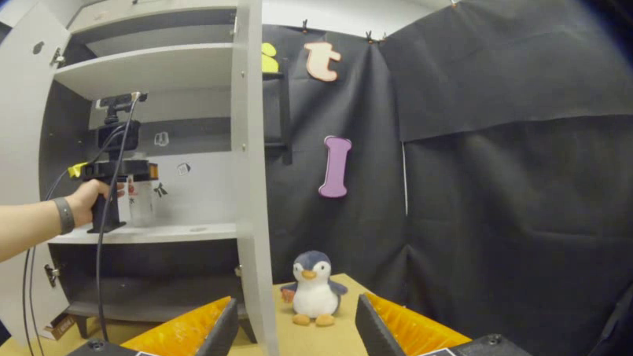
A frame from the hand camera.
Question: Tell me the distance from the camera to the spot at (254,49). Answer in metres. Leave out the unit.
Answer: 0.246

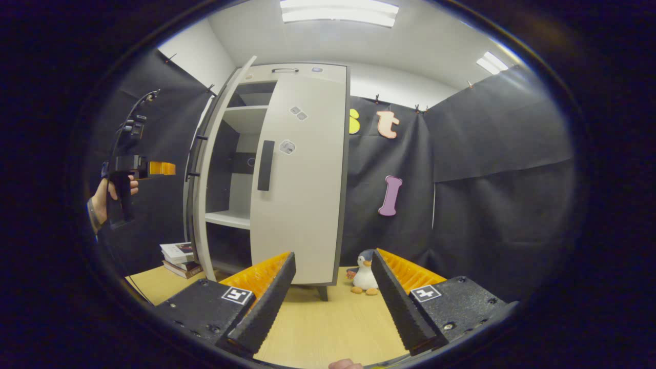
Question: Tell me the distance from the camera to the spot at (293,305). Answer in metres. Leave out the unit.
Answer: 0.475

